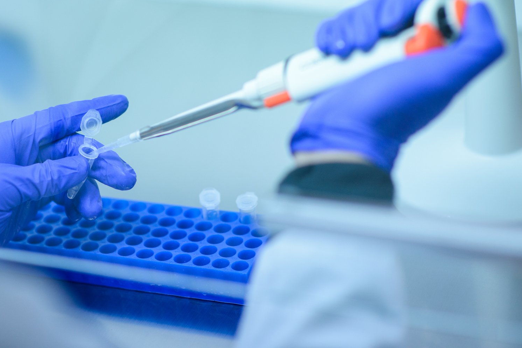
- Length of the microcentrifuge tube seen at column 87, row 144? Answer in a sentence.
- The true length of the microcentrifuge tube seen at column 87, row 144, not its pixel size, is 2.3 inches.
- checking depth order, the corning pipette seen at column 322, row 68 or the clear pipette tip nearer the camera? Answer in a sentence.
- Weighing the corning pipette seen at column 322, row 68 against the clear pipette tip for camera distance, the nearer is the corning pipette.
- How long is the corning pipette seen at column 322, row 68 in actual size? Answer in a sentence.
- Lengthwise, the corning pipette seen at column 322, row 68 comes in at around 8.2 inches.
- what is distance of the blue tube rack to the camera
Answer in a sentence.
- Looking through the camera, the blue tube rack is about 26.9 inches away.
